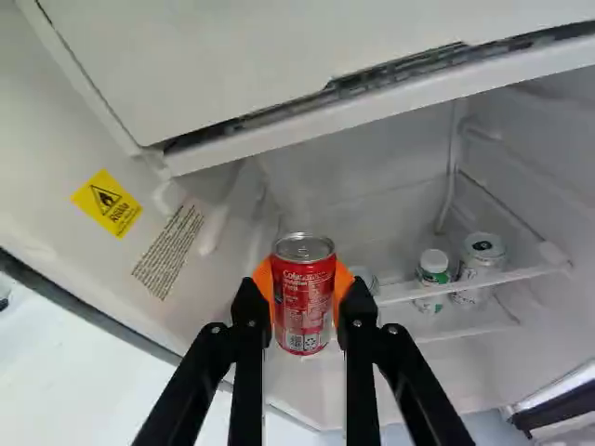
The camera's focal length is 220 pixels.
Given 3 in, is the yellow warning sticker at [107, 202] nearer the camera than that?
No.

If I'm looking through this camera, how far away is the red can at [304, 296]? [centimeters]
17.6 cm.

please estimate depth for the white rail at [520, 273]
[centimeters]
27.7 cm.

